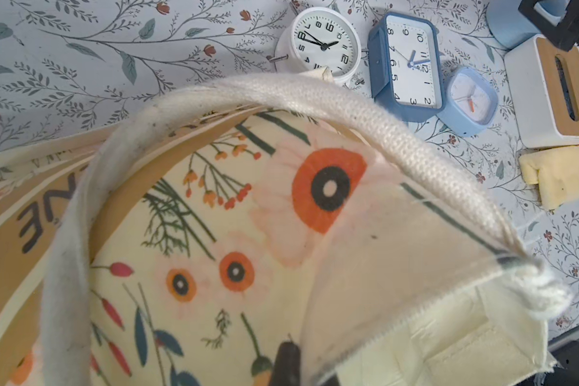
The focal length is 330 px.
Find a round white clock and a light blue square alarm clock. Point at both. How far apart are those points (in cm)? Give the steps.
Round white clock: at (318, 41), depth ≈ 41.6 cm
Light blue square alarm clock: at (413, 90), depth ≈ 47.0 cm
Difference in the image plane ≈ 14.5 cm
Depth difference = 47.0 - 41.6 = 5.4 cm
Distance = sqrt(difference in the image plane^2 + depth difference^2) = sqrt(14.5^2 + 5.4^2) = 15.5 cm
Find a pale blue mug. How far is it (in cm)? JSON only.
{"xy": [510, 27], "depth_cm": 57.4}
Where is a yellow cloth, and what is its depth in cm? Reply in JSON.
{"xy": [562, 169], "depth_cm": 57.0}
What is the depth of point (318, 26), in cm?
42.0
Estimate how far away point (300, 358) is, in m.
0.083
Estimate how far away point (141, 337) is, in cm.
14.4
